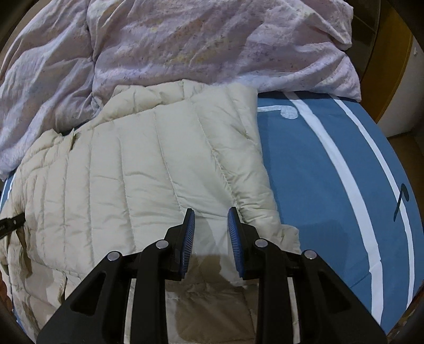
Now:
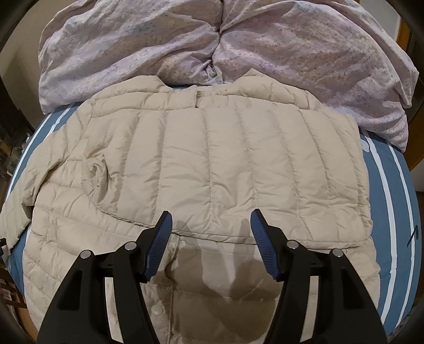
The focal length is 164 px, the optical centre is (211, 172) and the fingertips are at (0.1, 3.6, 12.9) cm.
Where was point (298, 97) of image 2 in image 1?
[167, 93]
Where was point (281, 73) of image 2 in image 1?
[146, 75]
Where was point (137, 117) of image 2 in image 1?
[36, 177]
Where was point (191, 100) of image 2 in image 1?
[68, 146]
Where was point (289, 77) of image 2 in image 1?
[157, 75]
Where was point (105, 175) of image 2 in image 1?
[27, 233]
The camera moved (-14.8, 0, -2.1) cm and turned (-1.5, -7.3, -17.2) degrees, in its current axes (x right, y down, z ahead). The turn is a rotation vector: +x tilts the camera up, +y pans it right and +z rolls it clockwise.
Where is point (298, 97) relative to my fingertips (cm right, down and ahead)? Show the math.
In image 1: (167, 93)
Lens distortion: too large to triangulate
Depth ≈ 23.0 cm
Right of the camera ≈ 14.9 cm
Down from the camera ≈ -12.8 cm
From the fingertips = (right, down, depth) - fingertips = (14.9, -12.8, 23.0) - (0.1, 3.6, 12.9) = (14.8, -16.4, 10.1) cm
If I closed now, would that point be between the fingertips? no
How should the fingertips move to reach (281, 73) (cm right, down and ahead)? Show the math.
In image 1: (146, 75)
Lens distortion: too large to triangulate
Depth ≈ 23.2 cm
Right of the camera ≈ 12.4 cm
Down from the camera ≈ -17.4 cm
From the fingertips = (right, down, depth) - fingertips = (12.4, -17.4, 23.2) - (0.1, 3.6, 12.9) = (12.3, -21.0, 10.3) cm
If I closed now, would that point be between the fingertips? no
